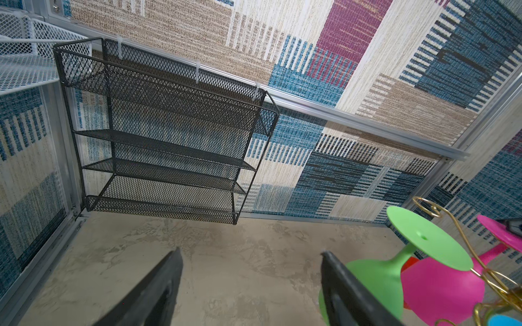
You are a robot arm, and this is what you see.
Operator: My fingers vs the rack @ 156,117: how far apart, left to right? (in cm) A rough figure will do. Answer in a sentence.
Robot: Centering the tool tip on the rack @ 156,117 calls for a sideways translation of 23 centimeters left.
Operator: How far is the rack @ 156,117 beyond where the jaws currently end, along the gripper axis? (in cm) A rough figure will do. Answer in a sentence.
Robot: Ignoring sideways offset, the rack @ 156,117 is ahead of the fingertips along the tool axis by 37 centimeters.
